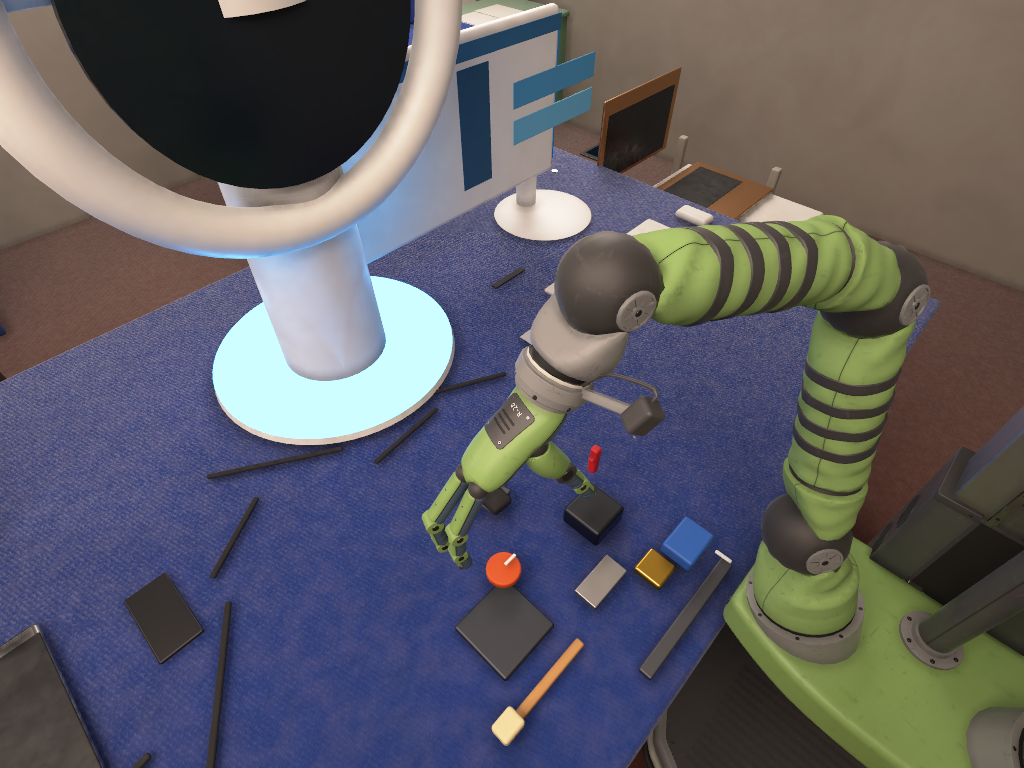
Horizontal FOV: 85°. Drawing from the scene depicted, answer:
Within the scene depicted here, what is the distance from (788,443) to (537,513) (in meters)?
0.611

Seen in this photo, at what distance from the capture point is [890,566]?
0.980 m

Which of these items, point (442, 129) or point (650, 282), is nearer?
point (650, 282)

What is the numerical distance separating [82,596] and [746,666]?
1.475 meters

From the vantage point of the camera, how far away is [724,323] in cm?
157.6

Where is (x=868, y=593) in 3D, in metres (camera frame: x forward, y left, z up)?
(0.953, -0.607, -0.357)

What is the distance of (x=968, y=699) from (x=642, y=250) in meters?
0.939

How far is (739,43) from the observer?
3158 mm

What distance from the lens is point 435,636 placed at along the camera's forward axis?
1.000m

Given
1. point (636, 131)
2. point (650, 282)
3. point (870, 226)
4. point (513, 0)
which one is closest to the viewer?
point (650, 282)

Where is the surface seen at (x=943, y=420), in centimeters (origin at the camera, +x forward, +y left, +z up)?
(228.6, -176.2, -14.9)

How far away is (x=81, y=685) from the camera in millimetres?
947

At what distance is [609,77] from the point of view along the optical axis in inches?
150.80

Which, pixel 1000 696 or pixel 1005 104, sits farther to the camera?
pixel 1005 104

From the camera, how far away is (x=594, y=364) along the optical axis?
40.8 centimetres

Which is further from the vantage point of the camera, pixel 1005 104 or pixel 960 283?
pixel 960 283

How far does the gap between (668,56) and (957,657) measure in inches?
141.27

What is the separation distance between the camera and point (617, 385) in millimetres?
1415

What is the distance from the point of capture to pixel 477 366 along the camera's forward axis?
1.462m

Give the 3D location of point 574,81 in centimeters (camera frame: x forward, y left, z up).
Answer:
(167.6, -18.7, 90.5)

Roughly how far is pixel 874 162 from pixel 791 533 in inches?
119.99

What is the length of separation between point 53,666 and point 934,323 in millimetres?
3397

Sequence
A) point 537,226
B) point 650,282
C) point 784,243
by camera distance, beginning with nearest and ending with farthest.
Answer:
point 650,282 < point 784,243 < point 537,226
